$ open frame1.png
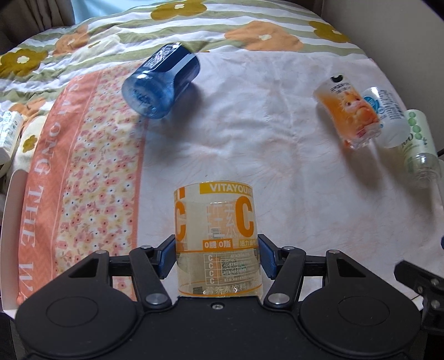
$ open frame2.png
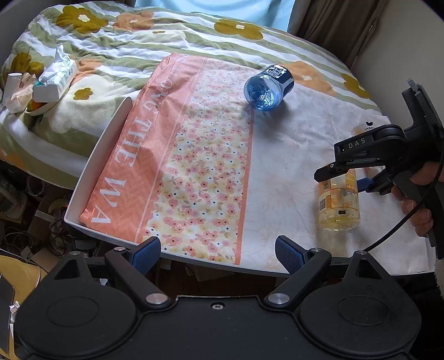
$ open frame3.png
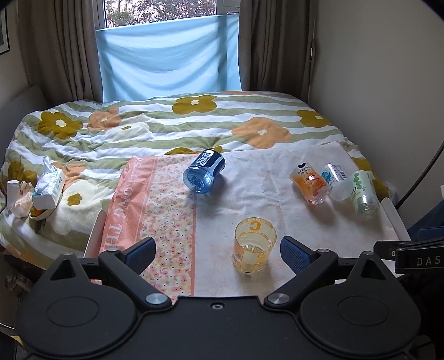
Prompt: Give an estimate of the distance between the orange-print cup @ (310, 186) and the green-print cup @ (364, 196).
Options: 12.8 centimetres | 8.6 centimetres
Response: 12.8 centimetres

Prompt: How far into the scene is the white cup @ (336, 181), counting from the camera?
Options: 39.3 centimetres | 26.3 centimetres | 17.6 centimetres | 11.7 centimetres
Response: 39.3 centimetres

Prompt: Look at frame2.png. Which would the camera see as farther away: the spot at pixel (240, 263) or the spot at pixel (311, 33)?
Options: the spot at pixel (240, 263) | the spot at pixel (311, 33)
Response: the spot at pixel (311, 33)

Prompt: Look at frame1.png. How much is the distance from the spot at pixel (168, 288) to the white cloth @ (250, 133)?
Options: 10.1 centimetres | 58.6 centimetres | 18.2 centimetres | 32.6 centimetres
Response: 18.2 centimetres

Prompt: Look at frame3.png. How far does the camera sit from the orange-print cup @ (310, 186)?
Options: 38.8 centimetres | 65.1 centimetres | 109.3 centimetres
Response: 38.8 centimetres

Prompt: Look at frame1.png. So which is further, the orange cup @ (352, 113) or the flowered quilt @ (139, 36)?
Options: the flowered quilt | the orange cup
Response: the flowered quilt

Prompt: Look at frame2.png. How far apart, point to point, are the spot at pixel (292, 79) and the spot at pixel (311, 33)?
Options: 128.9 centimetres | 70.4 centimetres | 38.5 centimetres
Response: 128.9 centimetres

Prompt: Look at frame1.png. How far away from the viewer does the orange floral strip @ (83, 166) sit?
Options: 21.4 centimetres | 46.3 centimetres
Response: 21.4 centimetres

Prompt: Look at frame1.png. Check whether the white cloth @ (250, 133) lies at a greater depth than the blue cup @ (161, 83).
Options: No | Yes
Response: Yes

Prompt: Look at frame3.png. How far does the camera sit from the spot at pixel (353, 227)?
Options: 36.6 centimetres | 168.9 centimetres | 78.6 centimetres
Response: 36.6 centimetres

